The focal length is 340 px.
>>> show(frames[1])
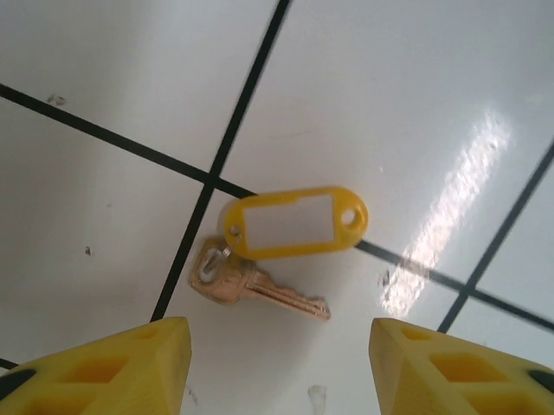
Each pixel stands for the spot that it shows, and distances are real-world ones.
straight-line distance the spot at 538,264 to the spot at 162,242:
0.135 meters.
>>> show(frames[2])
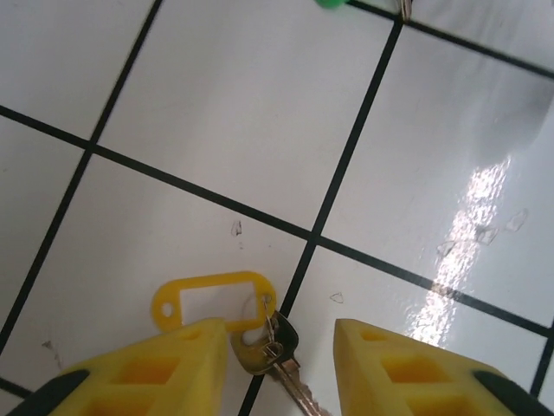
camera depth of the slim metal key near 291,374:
0.131 meters.
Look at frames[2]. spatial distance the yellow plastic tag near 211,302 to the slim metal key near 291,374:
0.042 meters.
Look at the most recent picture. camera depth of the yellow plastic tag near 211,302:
0.135 meters.
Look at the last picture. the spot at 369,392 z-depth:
0.064 meters.
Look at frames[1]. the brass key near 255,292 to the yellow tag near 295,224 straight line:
0.029 meters.
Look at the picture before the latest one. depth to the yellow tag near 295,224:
0.118 meters.
